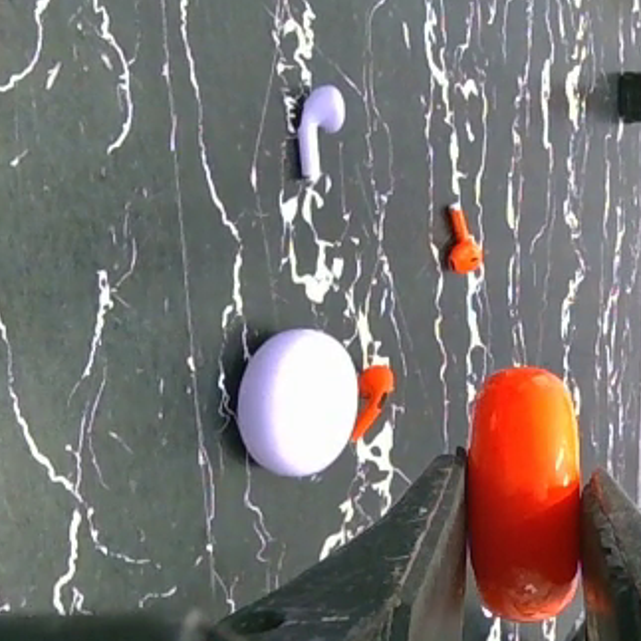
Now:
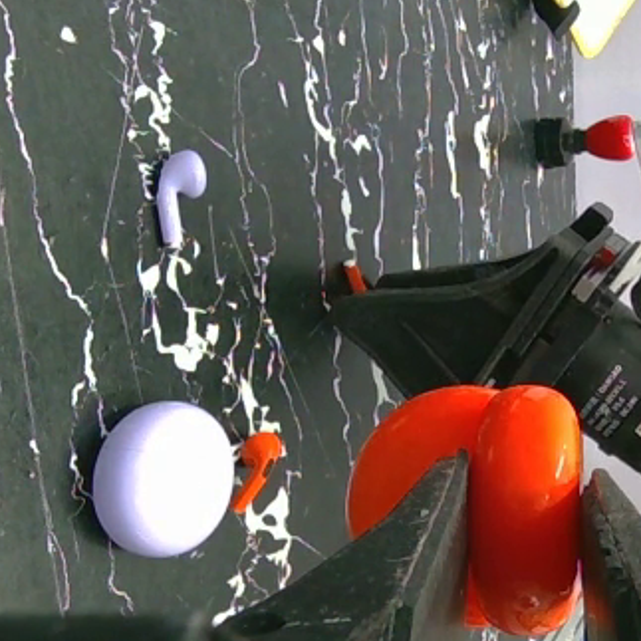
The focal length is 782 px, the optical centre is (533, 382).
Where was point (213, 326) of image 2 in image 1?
[338, 260]
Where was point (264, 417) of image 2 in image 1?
[376, 352]
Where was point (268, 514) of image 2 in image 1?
[375, 446]
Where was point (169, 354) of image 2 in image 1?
[302, 284]
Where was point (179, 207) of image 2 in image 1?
[318, 141]
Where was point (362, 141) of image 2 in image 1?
[470, 86]
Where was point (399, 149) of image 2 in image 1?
[501, 96]
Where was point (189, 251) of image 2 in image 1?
[322, 185]
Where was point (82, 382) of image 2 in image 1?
[231, 305]
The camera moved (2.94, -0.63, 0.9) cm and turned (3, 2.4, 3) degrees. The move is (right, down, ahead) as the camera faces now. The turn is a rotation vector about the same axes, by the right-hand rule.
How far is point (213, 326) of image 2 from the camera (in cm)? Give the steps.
In image 1: (338, 260)
Lens distortion: small
Corrected for the turn = (338, 260) rotated by (-3, -2.4, -3) degrees = (299, 312)
Parallax in x = 299 - 213 = 86 px
Pixels from centre = 299 - 533 = -234 px
Depth = (focal length * move right - pixels from centre * move ahead) / parallax = (782 * 2.94 - (-234) * 0.9) / 86 = (2299.08 - (-210.6)) / 86 = 2509.68 / 86 = 29.2 cm
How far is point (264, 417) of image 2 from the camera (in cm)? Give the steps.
In image 1: (376, 352)
Lens distortion: small
Corrected for the turn = (376, 352) rotated by (-3, -2.4, -3) degrees = (341, 402)
Parallax in x = 341 - 264 = 77 px
Pixels from centre = 341 - 533 = -192 px
Depth = (focal length * move right - pixels from centre * move ahead) / parallax = (782 * 2.94 - (-192) * 0.9) / 77 = (2299.08 - (-172.8)) / 77 = 2471.88 / 77 = 32.1 cm
